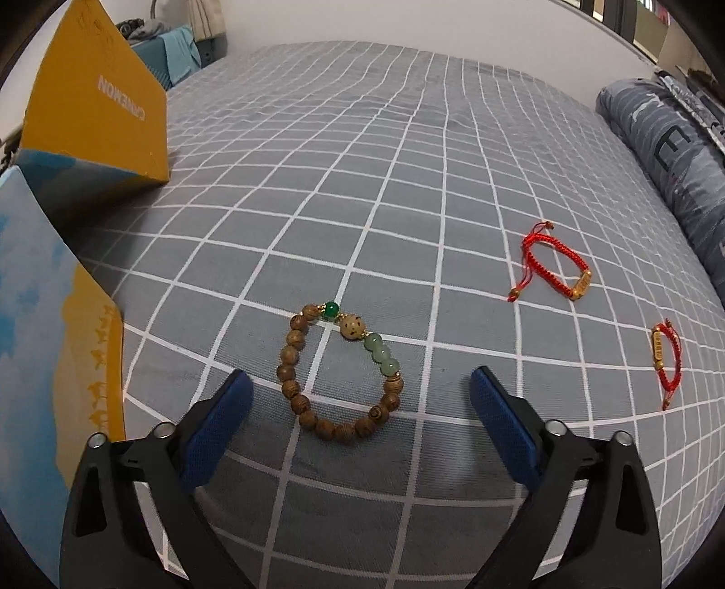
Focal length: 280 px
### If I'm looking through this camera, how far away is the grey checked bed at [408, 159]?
25.2cm

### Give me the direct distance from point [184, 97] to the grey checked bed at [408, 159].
66.4cm

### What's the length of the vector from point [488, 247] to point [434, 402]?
11.8cm

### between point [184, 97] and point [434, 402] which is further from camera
point [184, 97]

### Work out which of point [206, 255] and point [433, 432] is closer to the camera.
point [433, 432]

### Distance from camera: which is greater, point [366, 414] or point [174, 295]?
point [174, 295]

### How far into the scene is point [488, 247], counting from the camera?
17.8cm

